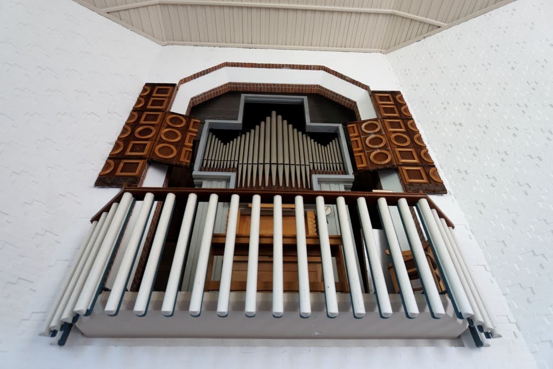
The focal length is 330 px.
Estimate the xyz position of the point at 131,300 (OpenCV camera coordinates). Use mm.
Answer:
(-891, 710, 2004)

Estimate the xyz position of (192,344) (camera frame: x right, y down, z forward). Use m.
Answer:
(-0.56, 1.08, 2.19)

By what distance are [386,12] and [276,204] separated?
14.5ft

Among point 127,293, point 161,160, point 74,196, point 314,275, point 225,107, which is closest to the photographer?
point 127,293

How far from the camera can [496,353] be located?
87.3 inches

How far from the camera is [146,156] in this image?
352cm

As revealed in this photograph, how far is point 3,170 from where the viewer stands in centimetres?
257

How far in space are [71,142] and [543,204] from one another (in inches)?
172

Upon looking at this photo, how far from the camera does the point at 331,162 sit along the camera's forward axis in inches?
157

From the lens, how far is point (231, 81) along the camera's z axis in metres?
5.12

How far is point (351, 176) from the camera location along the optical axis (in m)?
3.73

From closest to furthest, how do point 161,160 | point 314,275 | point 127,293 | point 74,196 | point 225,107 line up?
point 127,293, point 314,275, point 74,196, point 161,160, point 225,107

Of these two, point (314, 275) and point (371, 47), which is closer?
point (314, 275)

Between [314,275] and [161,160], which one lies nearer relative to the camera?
[314,275]

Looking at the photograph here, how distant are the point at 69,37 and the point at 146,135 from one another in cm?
156

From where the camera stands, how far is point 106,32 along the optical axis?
4598 millimetres

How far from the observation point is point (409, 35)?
17.6 feet

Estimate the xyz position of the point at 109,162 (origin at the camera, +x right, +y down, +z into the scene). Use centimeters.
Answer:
(-174, -23, 341)

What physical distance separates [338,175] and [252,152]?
1116 millimetres

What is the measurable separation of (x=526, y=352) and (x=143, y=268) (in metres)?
2.98

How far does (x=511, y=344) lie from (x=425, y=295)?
93 centimetres

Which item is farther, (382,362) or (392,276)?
(392,276)

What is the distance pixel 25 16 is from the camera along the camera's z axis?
3.49m
